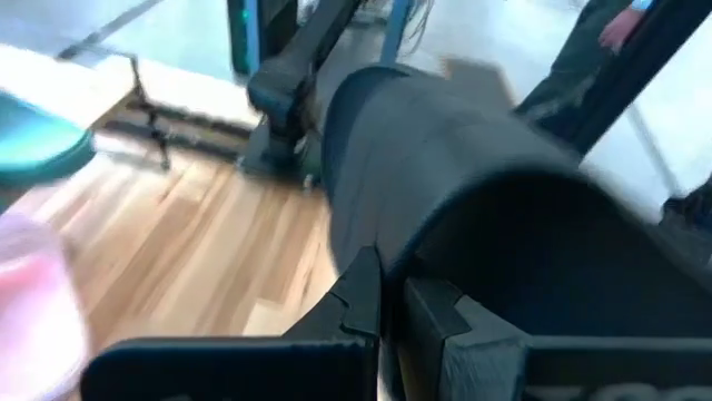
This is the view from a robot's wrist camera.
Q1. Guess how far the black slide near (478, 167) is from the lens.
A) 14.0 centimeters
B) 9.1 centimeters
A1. B

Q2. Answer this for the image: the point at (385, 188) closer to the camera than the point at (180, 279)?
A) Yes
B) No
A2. A

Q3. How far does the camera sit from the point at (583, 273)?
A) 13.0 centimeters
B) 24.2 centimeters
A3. A

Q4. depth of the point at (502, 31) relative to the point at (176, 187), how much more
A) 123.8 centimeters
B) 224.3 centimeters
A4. B

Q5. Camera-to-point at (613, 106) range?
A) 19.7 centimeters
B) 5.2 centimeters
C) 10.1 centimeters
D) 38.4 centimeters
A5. D

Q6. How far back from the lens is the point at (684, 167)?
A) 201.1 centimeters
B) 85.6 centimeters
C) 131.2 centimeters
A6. A

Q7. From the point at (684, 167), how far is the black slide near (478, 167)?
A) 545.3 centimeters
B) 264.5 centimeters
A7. B

